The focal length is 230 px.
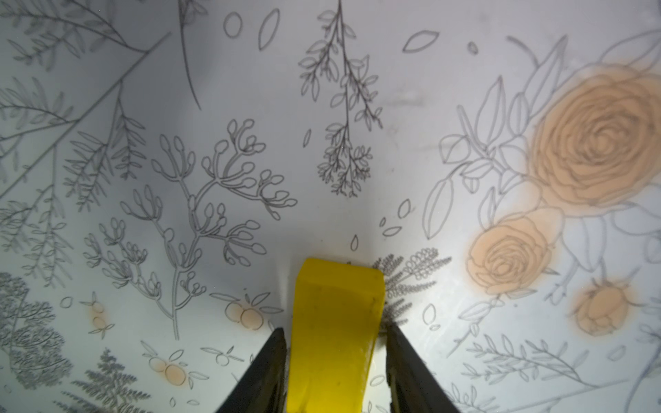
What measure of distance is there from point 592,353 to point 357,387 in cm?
9.2

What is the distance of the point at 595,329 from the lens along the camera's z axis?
87mm

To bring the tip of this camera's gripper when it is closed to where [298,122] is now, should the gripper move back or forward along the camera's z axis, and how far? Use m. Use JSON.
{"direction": "back", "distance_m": 0.017}

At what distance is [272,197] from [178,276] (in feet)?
0.189

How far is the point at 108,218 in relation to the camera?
0.098 metres

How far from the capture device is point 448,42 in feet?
0.222

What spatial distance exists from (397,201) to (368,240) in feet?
0.057

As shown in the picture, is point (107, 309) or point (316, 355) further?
point (107, 309)

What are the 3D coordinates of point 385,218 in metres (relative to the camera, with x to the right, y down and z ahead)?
(0.019, 0.004, 0.084)

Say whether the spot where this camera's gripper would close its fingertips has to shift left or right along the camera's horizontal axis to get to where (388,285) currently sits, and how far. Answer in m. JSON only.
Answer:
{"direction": "right", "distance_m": 0.021}

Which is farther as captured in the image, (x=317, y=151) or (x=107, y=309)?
(x=107, y=309)

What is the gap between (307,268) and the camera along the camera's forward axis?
84 mm

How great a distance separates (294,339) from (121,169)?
0.091 m

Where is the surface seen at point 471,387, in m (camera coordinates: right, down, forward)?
(0.060, 0.073, 0.101)

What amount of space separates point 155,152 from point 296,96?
5.8cm

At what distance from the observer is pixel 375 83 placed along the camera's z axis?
73 mm

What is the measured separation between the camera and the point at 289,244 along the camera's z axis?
9.1 cm

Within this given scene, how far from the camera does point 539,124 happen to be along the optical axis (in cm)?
7.1

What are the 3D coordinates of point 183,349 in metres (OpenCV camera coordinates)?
(-0.074, 0.065, 0.114)

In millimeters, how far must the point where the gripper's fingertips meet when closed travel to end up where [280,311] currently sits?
26

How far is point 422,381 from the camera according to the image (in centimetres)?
6.6

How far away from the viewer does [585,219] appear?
7.7 cm

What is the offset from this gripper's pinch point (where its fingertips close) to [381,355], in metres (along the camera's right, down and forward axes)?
(0.020, 0.009, 0.006)

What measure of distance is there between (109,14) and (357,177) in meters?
0.096
